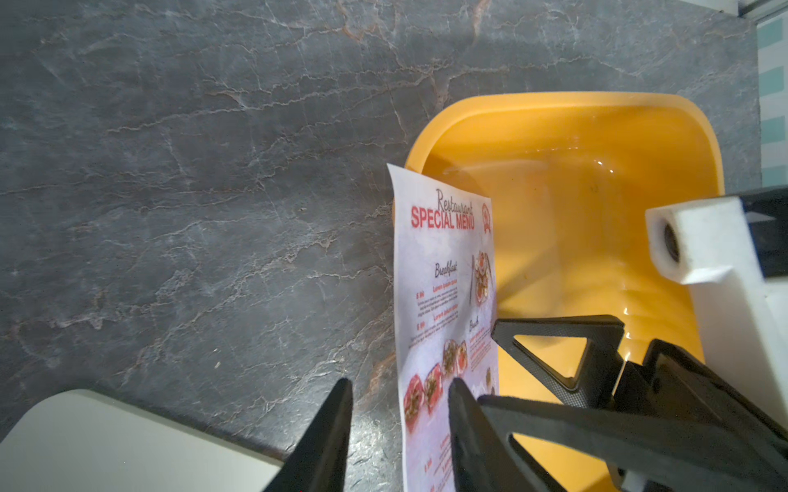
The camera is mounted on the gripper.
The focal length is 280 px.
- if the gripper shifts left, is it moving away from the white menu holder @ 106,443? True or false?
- False.
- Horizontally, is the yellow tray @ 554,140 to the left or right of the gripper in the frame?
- Right.
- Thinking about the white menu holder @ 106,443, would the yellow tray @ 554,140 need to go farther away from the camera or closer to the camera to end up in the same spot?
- Closer.
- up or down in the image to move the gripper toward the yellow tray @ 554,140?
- Up.
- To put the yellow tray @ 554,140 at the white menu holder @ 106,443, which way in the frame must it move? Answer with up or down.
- Down.
